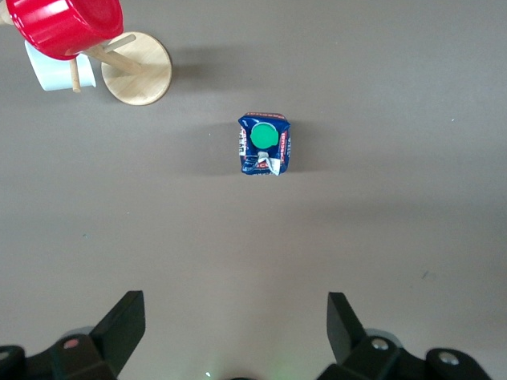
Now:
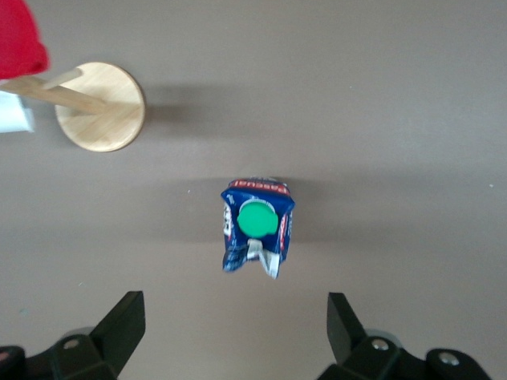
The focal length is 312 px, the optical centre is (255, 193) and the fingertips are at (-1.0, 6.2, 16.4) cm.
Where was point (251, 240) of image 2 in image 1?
[260, 152]
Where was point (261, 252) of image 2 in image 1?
[268, 158]
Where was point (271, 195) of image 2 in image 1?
[273, 119]
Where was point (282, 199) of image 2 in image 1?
[281, 121]
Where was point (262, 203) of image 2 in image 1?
[267, 124]
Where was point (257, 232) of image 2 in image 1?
[264, 146]
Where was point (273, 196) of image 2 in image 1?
[274, 120]
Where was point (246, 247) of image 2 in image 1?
[257, 156]
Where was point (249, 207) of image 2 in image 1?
[258, 127]
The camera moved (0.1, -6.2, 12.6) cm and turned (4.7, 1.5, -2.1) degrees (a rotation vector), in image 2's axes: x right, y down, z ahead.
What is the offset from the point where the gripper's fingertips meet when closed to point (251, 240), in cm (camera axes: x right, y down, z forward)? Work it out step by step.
In image 1: (260, 152)
Lens distortion: small
Without the rotation = (260, 152) rotated by (-4.7, -1.5, 2.1) degrees = (253, 178)
Shift in y = 178 - 240 = -62 px
Pixels from centre = 178 - 193 = -15 px
Depth = (focal length * move down - pixels from centre * move ahead) / shift = (312 * (-6.2) - (-15) * 12.6) / (-62) = (-1934.4 - (-189)) / (-62) = -1745.4 / (-62) = 28.2 cm
Right of the camera = (x - centre x) * depth / focal length = (251 - 255) * 28.2 / 312 = -0.4 cm
Down from the camera = (y - centre y) * depth / focal length = (240 - 193) * 28.2 / 312 = 4.2 cm
Offset = (right, down, depth) - fingertips = (-0.4, 4.2, 28.2) - (-1.0, 6.2, 16.4) = (0.6, -2.0, 11.8) cm
Would the fingertips close on that exact spot? no
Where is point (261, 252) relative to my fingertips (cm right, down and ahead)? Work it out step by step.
In image 1: (268, 158)
Lens distortion: small
Without the rotation = (268, 158) rotated by (-4.7, -1.5, 2.1) degrees = (261, 184)
Shift in y = 184 - 252 = -68 px
Pixels from centre = 184 - 193 = -9 px
Depth = (focal length * move down - pixels from centre * move ahead) / shift = (312 * (-6.2) - (-9) * 12.6) / (-68) = (-1934.4 - (-113.4)) / (-68) = -1821 / (-68) = 26.8 cm
Right of the camera = (x - centre x) * depth / focal length = (261 - 255) * 26.8 / 312 = 0.5 cm
Down from the camera = (y - centre y) * depth / focal length = (252 - 193) * 26.8 / 312 = 5.1 cm
Offset = (right, down, depth) - fingertips = (0.5, 5.1, 26.8) - (-1.0, 6.2, 16.4) = (1.5, -1.1, 10.4) cm
Would the fingertips close on that exact spot? no
